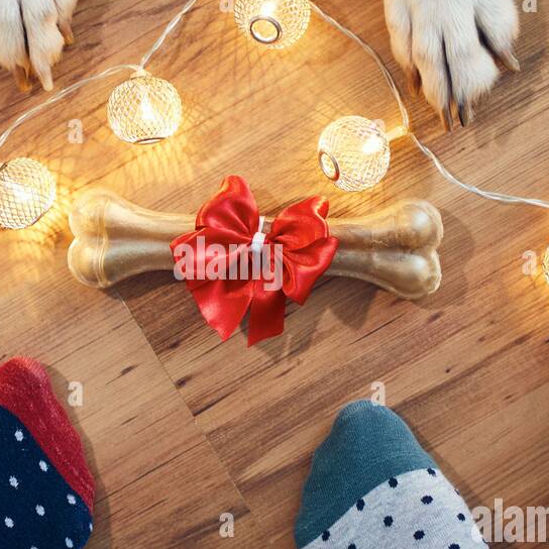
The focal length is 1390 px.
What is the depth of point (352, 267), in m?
0.68
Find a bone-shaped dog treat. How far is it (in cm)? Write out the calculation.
Position in the image: (359, 241)
Edges: (74, 235), (436, 248)
Size in pixels = sqrt((436 - 74)**2 + (248 - 235)**2) = 362 px
Physical size ~ 17.6 cm
Distance = focal length * physical size / size in pixels = 1390 * 17.6 / 362 = 67.6 cm
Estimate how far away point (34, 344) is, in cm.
70.8
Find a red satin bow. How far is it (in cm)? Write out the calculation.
Position in the image: (249, 268)
Edges: (188, 290), (327, 224)
Size in pixels = sqrt((327 - 188)**2 + (290 - 224)**2) = 154 px
Physical size ~ 7.4 cm
Distance = focal length * physical size / size in pixels = 1390 * 7.4 / 154 = 66.8 cm
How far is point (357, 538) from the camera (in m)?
0.69
